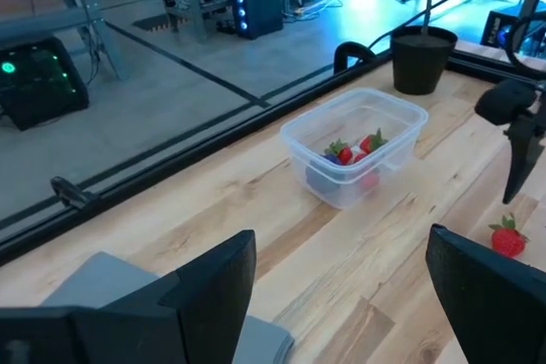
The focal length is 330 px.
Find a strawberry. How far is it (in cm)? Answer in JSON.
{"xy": [509, 241], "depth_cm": 34.4}
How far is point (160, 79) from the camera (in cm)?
274.7
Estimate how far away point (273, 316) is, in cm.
31.5
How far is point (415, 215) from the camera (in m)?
0.406
